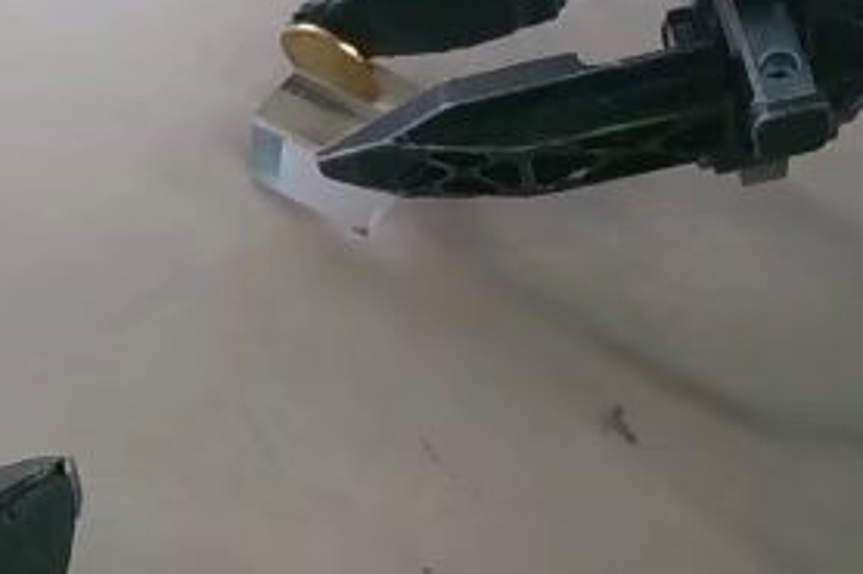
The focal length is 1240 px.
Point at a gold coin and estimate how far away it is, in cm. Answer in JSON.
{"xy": [315, 51], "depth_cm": 24.8}
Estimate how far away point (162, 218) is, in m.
0.243
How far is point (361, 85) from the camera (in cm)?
25.2
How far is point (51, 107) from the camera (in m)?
0.254
